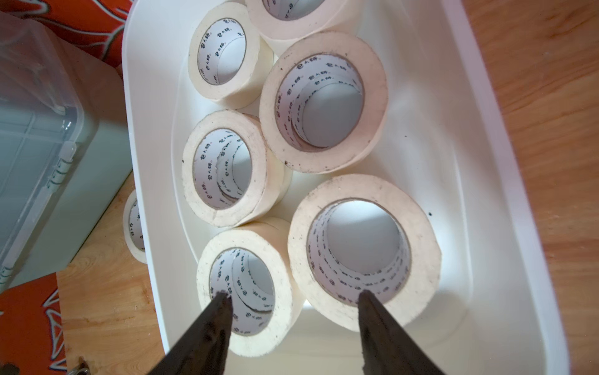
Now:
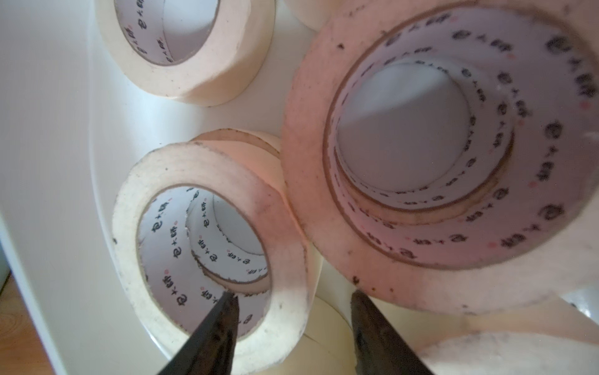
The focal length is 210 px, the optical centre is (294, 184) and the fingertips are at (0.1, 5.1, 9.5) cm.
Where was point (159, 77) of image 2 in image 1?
[213, 90]
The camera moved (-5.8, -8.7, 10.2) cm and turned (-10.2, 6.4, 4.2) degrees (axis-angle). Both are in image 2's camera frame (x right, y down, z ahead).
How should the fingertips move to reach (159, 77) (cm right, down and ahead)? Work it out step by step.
Match in image 1: (213, 90)
Lens distortion: small, but non-square pixels can throw off triangulation
Depth ≈ 13.7 cm
Right of the camera ≈ -8.8 cm
Down from the camera ≈ -6.5 cm
From the fingertips = (right, down, depth) − fingertips = (-8.8, -6.5, 13.7) − (0.1, 5.1, 9.5) = (-8.9, -11.6, 4.2) cm
Between the fingers? no
